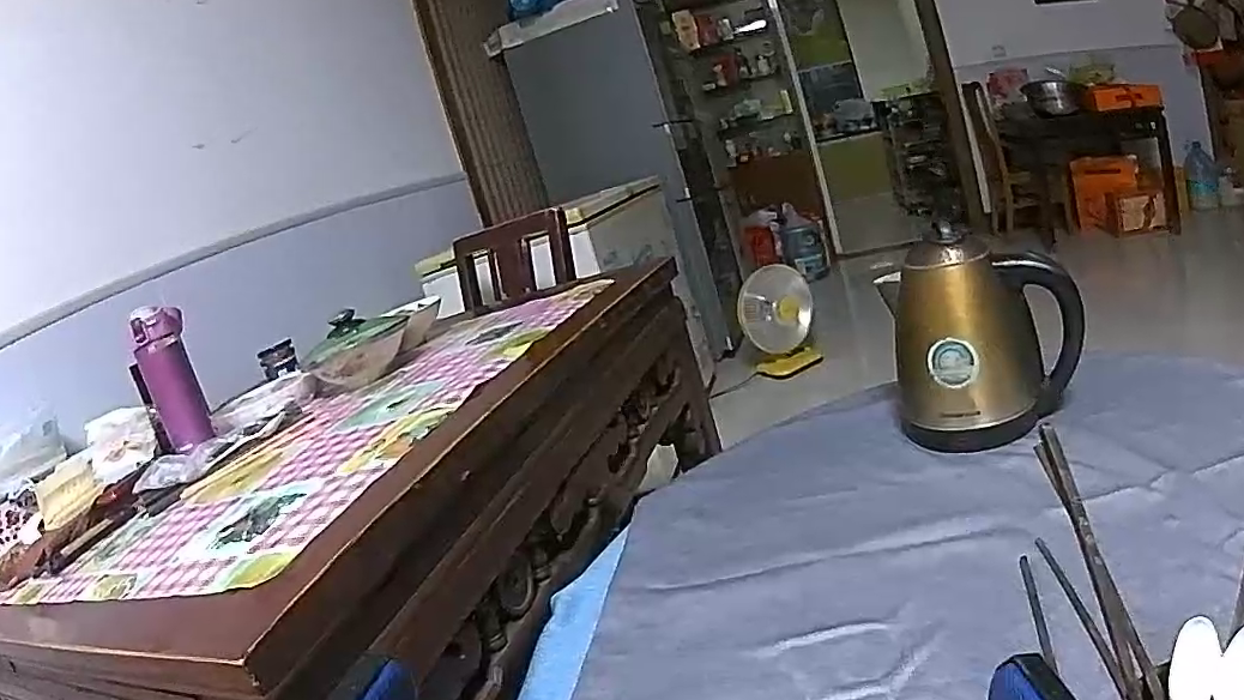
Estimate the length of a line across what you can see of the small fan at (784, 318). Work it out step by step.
Real size ≈ 28.6 cm
Opposite edges: (743, 329), (813, 312)
Apparent size = sqrt((813 - 743)^2 + (329 - 312)^2) = 72 px
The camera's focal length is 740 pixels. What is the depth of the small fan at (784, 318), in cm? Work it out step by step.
Distance from the camera = focal length * real size / apparent size = 740 * 28.6 / 72 = 293.9 cm
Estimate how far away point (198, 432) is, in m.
0.756
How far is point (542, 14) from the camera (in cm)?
272.3
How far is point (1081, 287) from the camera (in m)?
2.937
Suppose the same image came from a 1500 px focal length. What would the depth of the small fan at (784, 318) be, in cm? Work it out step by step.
Distance from the camera = focal length * real size / apparent size = 1500 * 28.6 / 72 = 595.8 cm
